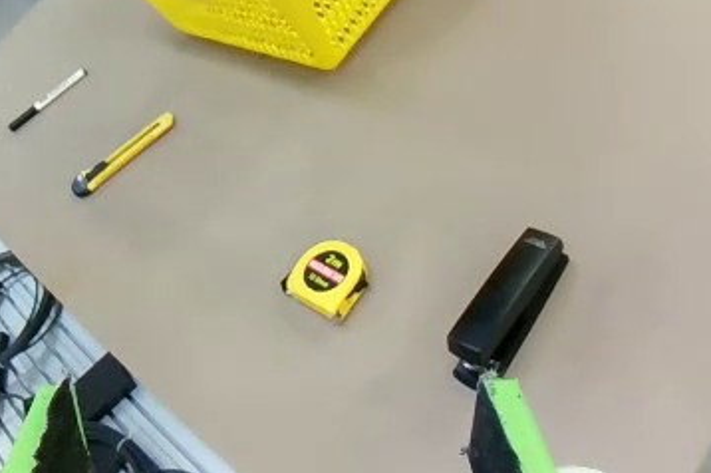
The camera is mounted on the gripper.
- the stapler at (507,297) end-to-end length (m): 0.120
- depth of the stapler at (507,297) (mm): 464
